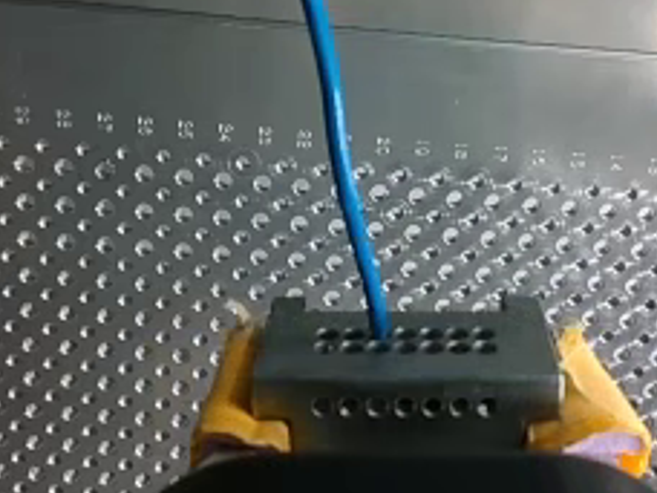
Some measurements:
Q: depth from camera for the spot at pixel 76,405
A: Its depth is about 495 millimeters.
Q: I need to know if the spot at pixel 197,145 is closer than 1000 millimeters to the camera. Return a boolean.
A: True
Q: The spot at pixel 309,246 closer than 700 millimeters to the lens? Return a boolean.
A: True
